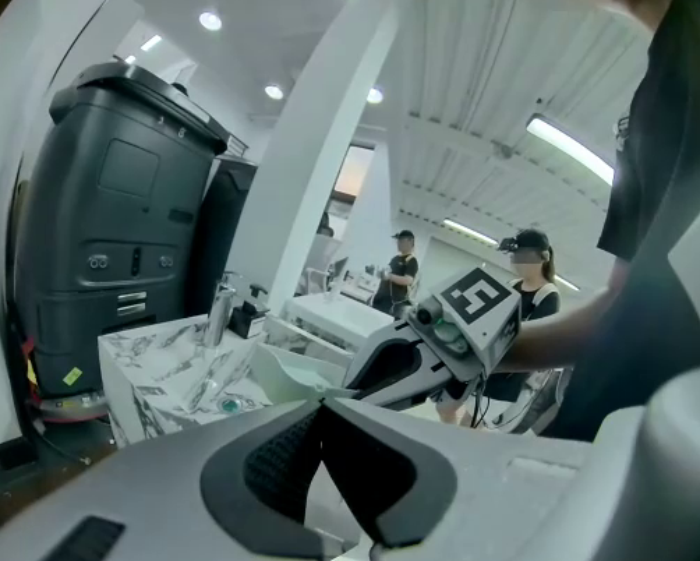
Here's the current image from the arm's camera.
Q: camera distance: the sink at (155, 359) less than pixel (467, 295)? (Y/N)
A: N
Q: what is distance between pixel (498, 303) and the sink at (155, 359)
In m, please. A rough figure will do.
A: 0.51
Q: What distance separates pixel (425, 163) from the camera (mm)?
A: 3116
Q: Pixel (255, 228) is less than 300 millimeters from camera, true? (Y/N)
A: N
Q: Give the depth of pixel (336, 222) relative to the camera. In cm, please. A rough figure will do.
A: 550
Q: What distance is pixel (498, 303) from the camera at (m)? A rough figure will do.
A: 0.18
